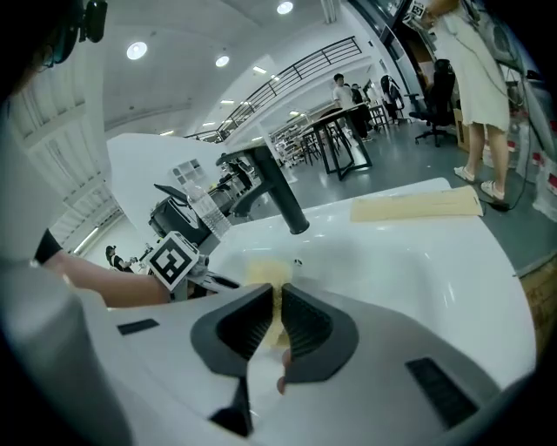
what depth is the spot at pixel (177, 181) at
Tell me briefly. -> Roughly 297.6cm.
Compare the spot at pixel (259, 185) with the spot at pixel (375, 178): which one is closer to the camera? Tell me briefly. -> The spot at pixel (259, 185) is in front.
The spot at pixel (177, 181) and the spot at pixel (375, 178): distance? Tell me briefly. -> It's about 423.3cm.
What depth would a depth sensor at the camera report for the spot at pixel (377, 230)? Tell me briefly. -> That's 16.7cm.
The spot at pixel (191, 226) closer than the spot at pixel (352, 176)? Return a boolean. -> false
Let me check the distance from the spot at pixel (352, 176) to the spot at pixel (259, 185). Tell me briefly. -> The distance is about 167.2cm.
